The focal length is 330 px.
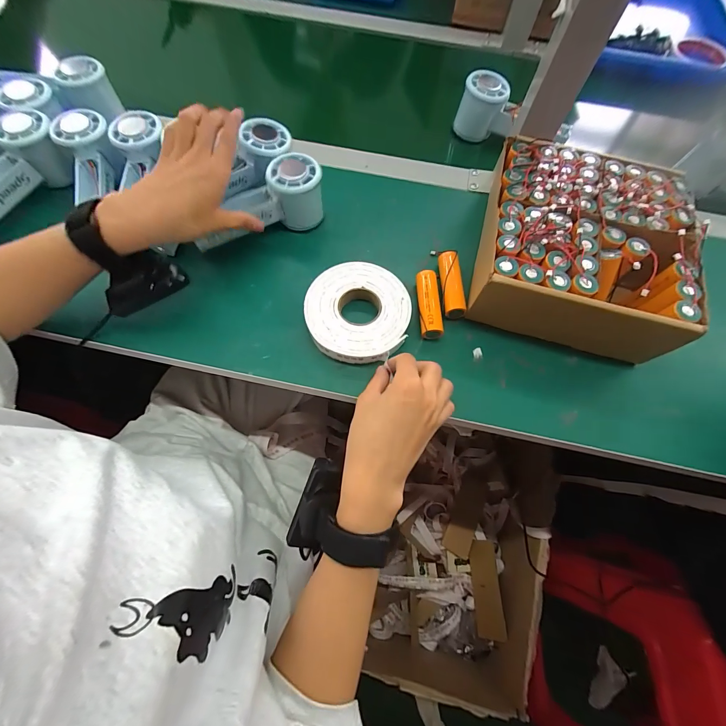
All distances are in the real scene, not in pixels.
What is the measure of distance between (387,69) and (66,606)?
2.914 ft

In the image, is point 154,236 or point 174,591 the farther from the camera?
point 154,236

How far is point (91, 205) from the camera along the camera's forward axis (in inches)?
10.63

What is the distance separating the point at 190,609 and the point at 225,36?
1234mm

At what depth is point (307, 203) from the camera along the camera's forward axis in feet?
1.152

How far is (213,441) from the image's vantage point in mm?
430

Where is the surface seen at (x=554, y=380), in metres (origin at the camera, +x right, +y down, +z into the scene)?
(0.190, 0.017, 0.327)

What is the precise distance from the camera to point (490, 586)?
685mm

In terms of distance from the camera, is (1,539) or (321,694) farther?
(321,694)

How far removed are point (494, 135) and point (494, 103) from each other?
44 millimetres

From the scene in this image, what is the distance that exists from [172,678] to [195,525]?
0.084 m

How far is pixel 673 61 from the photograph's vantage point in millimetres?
532

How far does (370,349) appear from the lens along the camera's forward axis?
0.313m

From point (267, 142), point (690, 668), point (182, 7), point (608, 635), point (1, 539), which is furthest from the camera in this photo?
point (608, 635)

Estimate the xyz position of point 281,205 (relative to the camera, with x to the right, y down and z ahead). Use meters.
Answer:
(-0.087, -0.168, 0.352)

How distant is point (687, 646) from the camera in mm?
428

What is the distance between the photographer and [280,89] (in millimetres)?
932

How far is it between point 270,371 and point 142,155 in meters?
0.287

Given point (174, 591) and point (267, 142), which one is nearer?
point (174, 591)

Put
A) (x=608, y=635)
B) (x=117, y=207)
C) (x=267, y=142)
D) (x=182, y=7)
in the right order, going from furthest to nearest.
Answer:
(x=608, y=635) > (x=182, y=7) > (x=267, y=142) > (x=117, y=207)

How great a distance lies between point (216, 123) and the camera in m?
0.303

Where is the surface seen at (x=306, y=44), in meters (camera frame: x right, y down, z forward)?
(-0.127, -0.721, 0.746)

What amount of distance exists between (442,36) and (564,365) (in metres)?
0.634
